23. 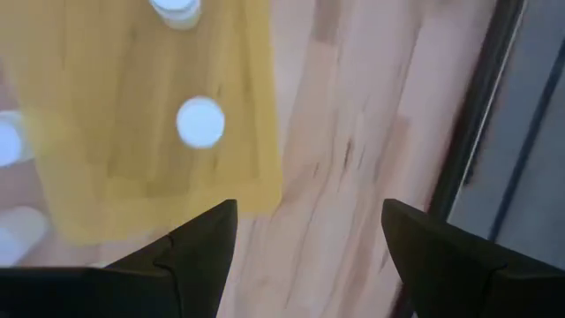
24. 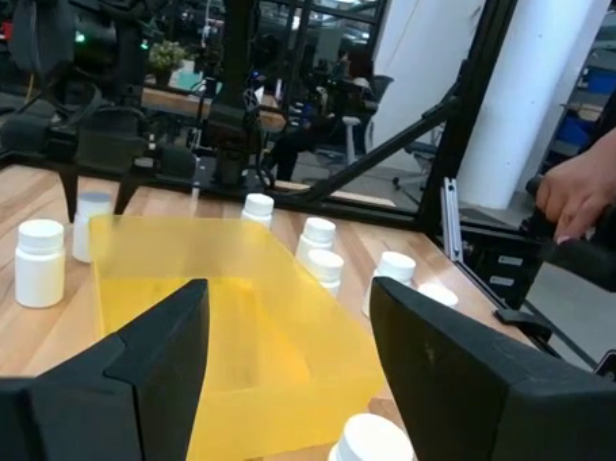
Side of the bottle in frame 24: left.
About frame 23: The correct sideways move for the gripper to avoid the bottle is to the right.
